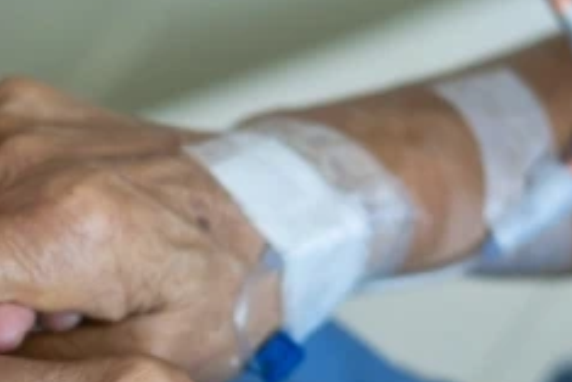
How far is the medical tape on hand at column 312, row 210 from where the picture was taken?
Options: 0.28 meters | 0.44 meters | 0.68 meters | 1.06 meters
0.68 meters
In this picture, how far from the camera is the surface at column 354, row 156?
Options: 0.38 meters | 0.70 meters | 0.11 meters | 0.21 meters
0.70 meters
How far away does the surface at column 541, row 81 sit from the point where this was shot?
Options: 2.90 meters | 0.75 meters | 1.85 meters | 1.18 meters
0.75 meters
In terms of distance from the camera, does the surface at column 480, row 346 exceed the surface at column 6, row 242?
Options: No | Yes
Yes
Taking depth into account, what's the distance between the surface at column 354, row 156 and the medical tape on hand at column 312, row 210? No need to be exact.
0.03 meters.
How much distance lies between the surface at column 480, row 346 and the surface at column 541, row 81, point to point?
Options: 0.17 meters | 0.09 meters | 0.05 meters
0.17 meters
